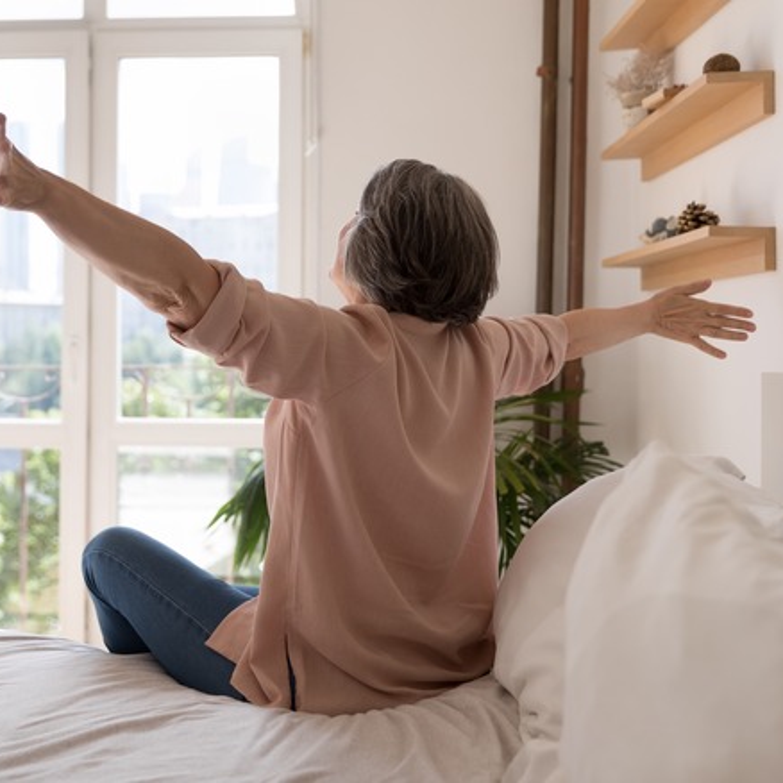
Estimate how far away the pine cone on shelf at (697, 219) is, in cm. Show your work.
Endpoints: (676, 229), (720, 218)
Actual span ~ 8.7 cm
Span in pixels = sqrt((720 - 676)**2 + (229 - 218)**2) = 45 px
Focal length ~ 1120 px
Distance = focal length * actual span / span in pixels = 1120 * 8.7 / 45 = 216.5 cm
